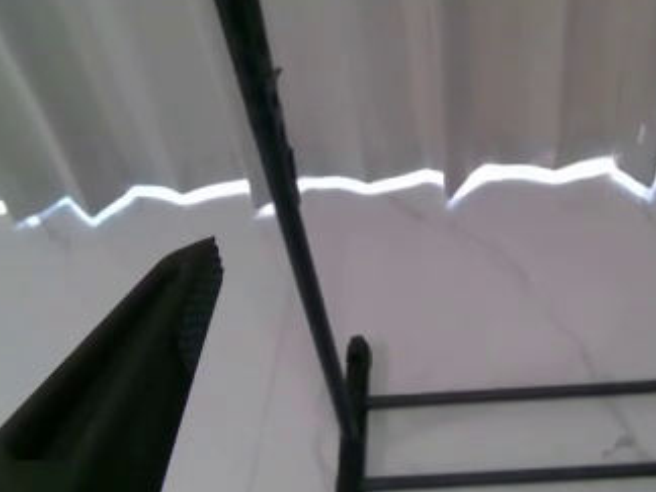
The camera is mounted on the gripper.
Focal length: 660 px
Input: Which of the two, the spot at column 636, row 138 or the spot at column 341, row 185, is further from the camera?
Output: the spot at column 341, row 185
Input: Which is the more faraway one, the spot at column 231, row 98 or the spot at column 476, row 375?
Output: the spot at column 231, row 98
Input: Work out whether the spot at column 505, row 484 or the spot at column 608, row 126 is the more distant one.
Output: the spot at column 608, row 126
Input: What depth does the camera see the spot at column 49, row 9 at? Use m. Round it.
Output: 1.4 metres
